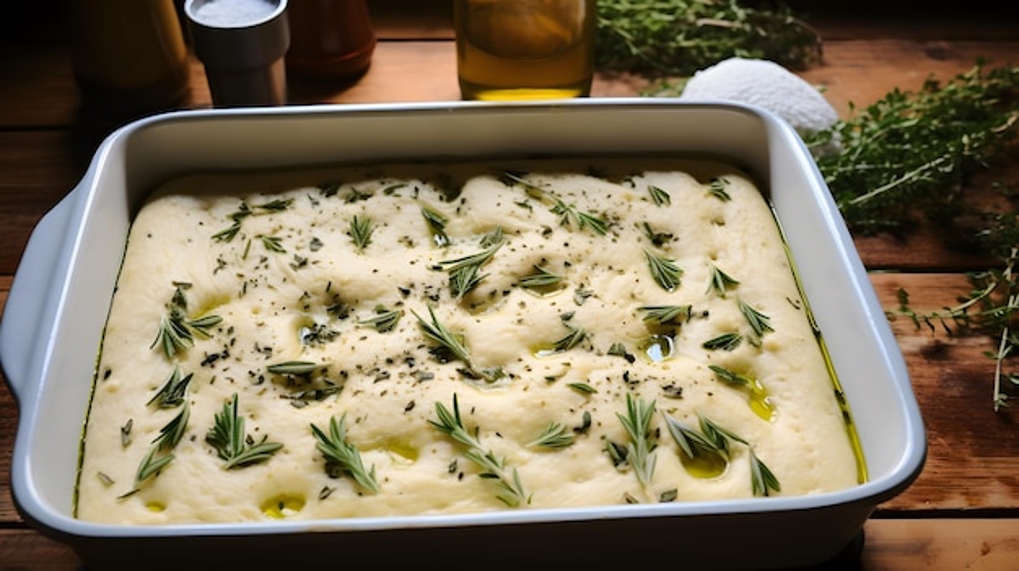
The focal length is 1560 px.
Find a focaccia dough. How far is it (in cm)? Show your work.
Pixel: (500, 329)
Edges: (103, 355), (813, 329)
Apparent span = sqrt((813 - 103)**2 + (355 - 329)**2) = 710 px
Actual span ~ 27.9 cm
Depth = focal length * actual span / apparent span = 1560 * 27.9 / 710 = 61.3 cm
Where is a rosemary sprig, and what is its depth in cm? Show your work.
Pixel: (721, 449)
Edges: (663, 415), (780, 485)
Apparent span = sqrt((780 - 663)**2 + (485 - 415)**2) = 136 px
Actual span ~ 5.0 cm
Depth = focal length * actual span / apparent span = 1560 * 5.0 / 136 = 57.4 cm
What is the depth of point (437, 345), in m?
0.609
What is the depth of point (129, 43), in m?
0.770
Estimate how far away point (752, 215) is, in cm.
66.5
